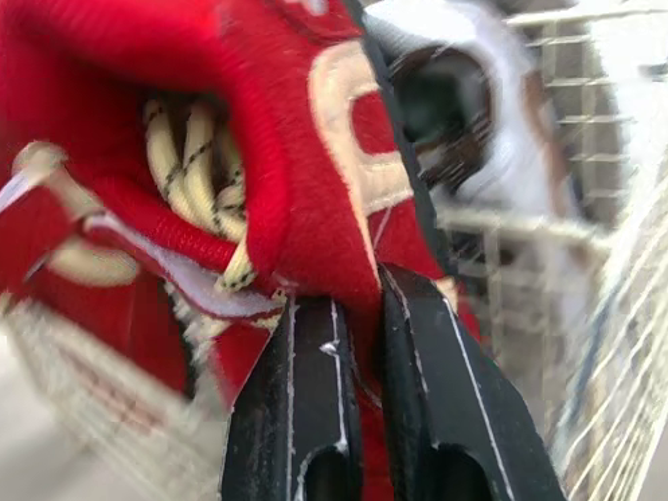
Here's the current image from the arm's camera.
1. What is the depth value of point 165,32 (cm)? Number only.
7.7
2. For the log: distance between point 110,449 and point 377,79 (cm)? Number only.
23.3
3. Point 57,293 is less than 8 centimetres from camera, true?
nope
